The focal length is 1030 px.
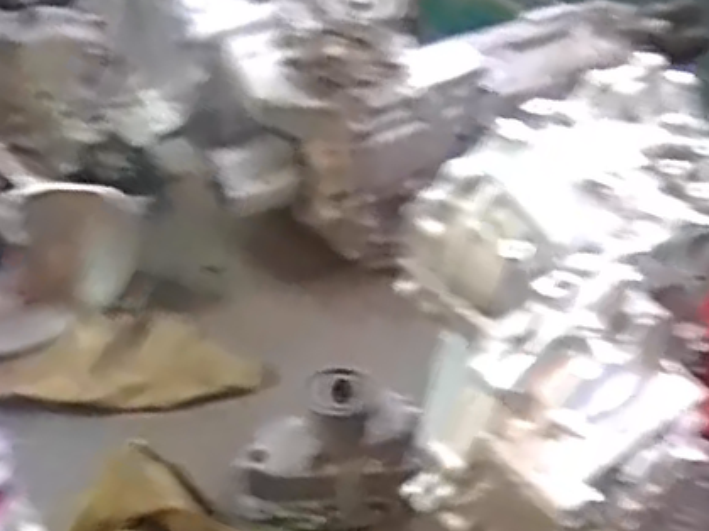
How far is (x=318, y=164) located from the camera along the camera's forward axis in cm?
124.3

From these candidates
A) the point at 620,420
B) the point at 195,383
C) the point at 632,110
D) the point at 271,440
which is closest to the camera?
the point at 620,420

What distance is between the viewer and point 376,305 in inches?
51.76

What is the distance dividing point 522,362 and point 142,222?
72.5 cm

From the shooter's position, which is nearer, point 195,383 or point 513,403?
point 513,403

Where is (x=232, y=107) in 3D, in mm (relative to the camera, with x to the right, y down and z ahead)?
(-138, -183, 1225)

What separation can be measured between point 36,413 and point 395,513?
1.324 ft

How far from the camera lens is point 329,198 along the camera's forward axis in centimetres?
126.0

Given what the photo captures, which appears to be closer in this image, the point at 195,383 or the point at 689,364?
the point at 689,364

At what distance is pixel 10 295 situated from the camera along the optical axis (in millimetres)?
1334

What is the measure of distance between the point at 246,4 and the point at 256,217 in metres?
0.261

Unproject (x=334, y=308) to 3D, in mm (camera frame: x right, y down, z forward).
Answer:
(-24, 56, 1333)

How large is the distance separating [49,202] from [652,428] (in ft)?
2.845

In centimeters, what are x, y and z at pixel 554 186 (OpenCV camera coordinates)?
(15.9, -6.3, 81.1)

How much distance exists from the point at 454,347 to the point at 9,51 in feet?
3.297

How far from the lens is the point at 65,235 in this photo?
4.336 ft

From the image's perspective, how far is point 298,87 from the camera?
3.955 feet

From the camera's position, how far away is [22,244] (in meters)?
1.275

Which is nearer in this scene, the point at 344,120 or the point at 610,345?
the point at 610,345

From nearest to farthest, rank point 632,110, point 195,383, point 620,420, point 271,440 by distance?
point 620,420 < point 632,110 < point 271,440 < point 195,383

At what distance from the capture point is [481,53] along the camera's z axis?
1.313 metres

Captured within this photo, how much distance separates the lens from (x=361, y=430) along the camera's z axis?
3.324ft

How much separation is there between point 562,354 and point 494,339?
0.193 ft
